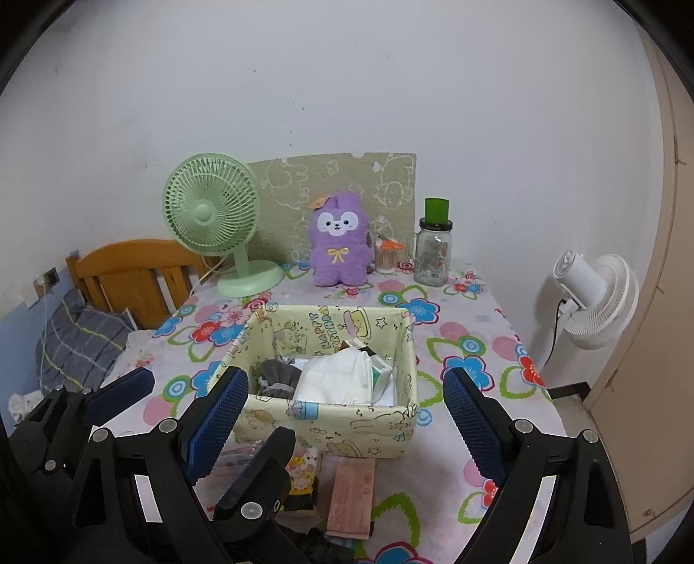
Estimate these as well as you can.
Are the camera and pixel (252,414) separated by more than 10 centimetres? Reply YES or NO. YES
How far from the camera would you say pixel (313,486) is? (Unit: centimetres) It's roughly 20.5 centimetres from the lens.
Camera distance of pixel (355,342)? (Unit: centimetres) Close to 32.5 centimetres.
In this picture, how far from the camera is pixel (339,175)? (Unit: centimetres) Its depth is about 59.7 centimetres.
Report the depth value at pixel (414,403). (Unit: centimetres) Pixel (414,403) sits about 19.9 centimetres away.
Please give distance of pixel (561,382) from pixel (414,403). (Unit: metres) That's roughly 1.257 metres.
